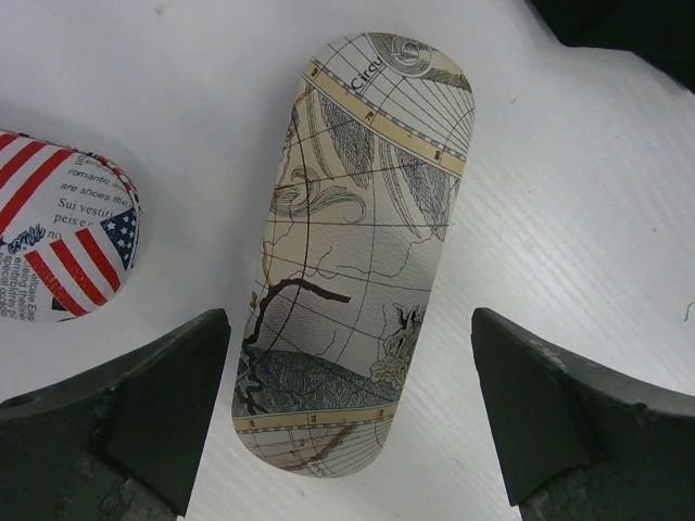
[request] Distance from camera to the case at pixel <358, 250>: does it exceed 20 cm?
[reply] nope
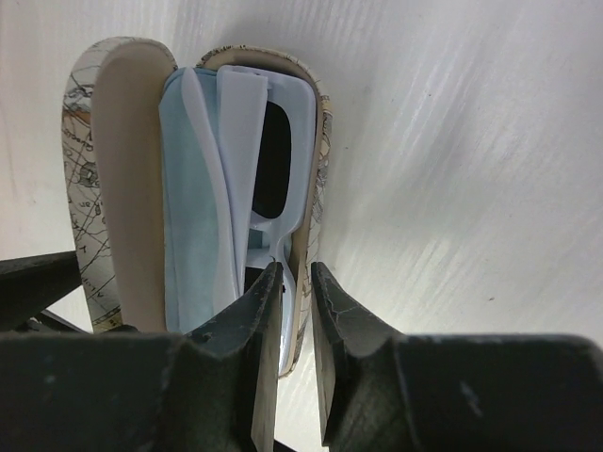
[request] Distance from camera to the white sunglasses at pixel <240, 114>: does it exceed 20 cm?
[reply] nope
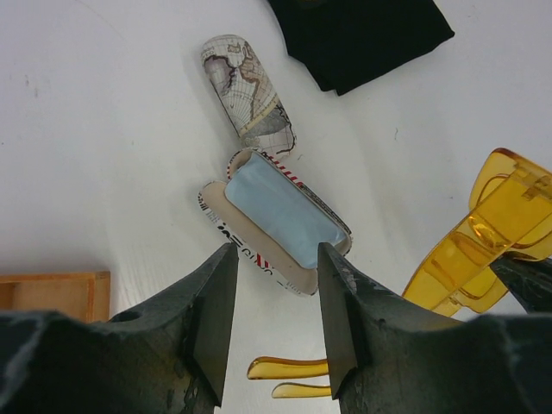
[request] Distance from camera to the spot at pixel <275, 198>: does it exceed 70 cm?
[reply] nope
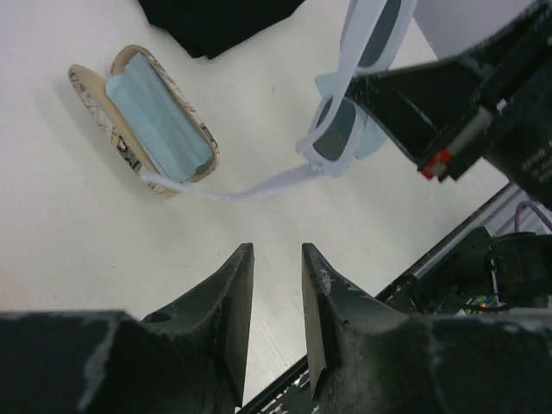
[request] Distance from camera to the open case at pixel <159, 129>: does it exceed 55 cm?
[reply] nope
